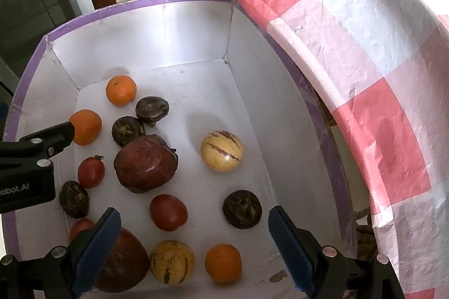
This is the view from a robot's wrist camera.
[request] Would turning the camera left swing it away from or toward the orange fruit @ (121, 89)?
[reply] Toward
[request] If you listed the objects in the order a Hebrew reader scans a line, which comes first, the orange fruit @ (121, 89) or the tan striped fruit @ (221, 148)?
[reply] The tan striped fruit
